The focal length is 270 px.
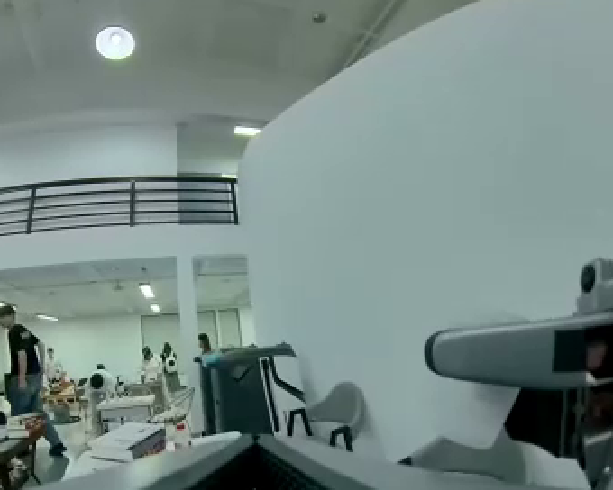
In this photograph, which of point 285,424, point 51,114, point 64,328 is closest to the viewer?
point 285,424

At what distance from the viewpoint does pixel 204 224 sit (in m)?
3.591

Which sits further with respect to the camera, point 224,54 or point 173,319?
point 173,319

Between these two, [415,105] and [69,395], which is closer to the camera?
[415,105]

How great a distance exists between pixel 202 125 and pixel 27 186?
10.023 feet

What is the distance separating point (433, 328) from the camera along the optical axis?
124.7 cm

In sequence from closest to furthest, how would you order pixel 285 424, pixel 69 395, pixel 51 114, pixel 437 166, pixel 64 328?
pixel 437 166 → pixel 285 424 → pixel 51 114 → pixel 69 395 → pixel 64 328

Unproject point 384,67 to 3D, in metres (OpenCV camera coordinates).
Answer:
(0.498, -1.061, 1.556)

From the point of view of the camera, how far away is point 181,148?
485.0cm

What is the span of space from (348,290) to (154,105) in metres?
4.258

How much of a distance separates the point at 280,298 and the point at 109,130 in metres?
3.936

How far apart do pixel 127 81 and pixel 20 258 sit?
10.481 ft

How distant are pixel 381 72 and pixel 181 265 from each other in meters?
2.974

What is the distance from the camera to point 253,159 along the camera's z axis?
3470mm

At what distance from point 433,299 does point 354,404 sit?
822mm

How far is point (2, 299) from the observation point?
3.197m

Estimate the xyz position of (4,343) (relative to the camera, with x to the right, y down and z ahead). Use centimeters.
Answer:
(-698.2, 201.9, 358.0)

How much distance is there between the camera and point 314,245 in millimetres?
2207

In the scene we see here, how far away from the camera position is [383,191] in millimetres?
1599

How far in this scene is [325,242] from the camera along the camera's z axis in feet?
6.834

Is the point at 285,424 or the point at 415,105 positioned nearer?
the point at 415,105

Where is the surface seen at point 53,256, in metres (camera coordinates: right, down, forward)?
(-3.141, 0.009, 2.498)

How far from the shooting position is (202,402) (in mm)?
2399
